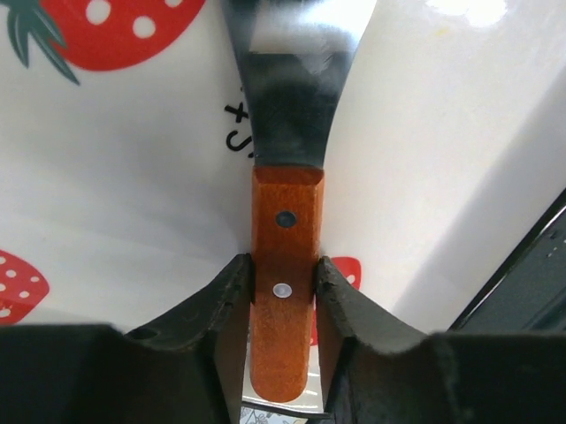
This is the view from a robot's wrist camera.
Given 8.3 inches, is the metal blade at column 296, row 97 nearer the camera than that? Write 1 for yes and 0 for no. 1
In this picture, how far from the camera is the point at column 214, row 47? about 4.2 inches
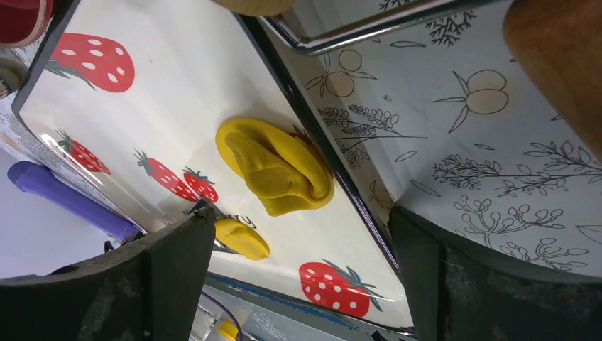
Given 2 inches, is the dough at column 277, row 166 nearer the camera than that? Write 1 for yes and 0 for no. 0
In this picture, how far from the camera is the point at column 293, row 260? about 10.1 inches
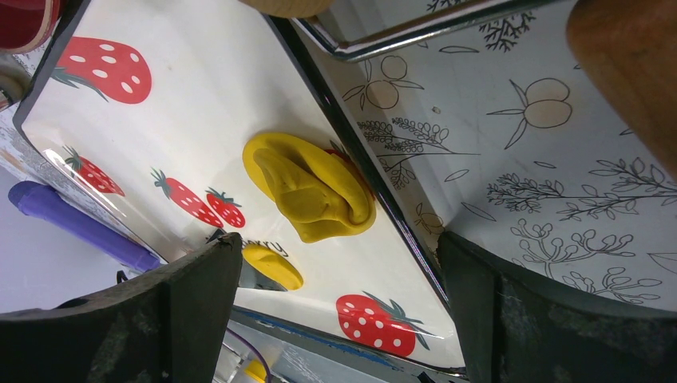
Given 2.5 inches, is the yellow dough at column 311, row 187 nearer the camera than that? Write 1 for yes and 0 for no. 0
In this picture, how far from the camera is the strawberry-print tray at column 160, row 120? about 7.5 inches
